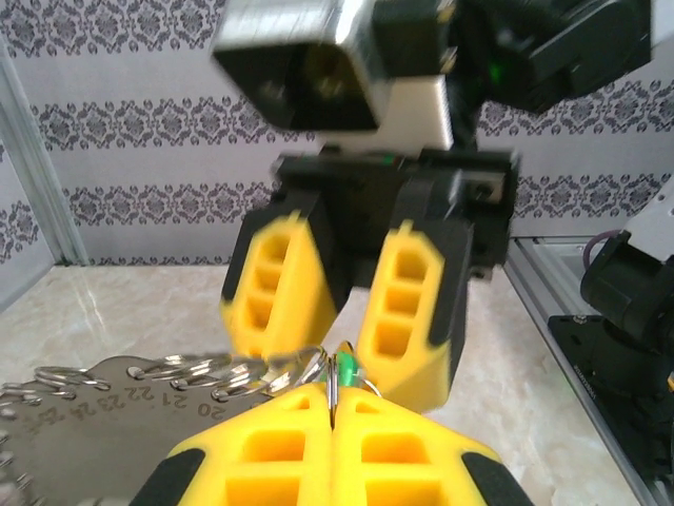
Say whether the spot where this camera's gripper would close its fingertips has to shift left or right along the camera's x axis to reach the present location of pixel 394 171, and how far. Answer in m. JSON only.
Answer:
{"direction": "right", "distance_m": 0.021}

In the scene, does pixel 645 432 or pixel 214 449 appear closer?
pixel 214 449

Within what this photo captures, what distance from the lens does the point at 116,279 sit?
0.63 meters

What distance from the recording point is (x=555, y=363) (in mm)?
439

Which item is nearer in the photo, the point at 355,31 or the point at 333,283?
the point at 355,31

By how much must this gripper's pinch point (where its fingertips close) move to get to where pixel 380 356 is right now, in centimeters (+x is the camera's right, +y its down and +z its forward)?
(1.4, -0.5, 2.7)

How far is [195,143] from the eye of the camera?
0.64 metres

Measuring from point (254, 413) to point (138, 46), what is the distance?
2.110 feet

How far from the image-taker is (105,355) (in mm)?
483

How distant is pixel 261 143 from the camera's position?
632mm

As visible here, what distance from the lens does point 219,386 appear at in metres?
0.12

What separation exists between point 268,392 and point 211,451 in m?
0.04

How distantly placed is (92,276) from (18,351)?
0.549 ft

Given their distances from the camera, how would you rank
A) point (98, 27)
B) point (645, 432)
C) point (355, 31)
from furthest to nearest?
point (98, 27) → point (645, 432) → point (355, 31)

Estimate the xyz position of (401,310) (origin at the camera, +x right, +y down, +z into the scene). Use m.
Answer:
(0.022, 0.016, 0.127)

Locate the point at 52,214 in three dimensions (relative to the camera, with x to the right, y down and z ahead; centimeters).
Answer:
(-46.8, -7.1, 69.1)

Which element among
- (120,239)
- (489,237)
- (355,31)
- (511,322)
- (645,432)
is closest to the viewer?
(355,31)

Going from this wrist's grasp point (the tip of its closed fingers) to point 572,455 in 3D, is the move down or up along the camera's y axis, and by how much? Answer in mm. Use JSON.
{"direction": "down", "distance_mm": 134}

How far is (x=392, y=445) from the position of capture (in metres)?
0.07

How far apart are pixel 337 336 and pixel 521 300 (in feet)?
0.81

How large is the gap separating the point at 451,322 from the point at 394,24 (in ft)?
0.25

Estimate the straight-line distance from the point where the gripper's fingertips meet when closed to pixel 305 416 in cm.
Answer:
2.0

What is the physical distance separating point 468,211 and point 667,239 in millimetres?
269

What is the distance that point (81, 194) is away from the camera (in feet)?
2.27

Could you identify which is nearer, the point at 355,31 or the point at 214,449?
the point at 214,449

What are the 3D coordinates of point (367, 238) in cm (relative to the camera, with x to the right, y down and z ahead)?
(1.5, -0.7, 17.1)

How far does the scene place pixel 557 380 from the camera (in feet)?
1.37
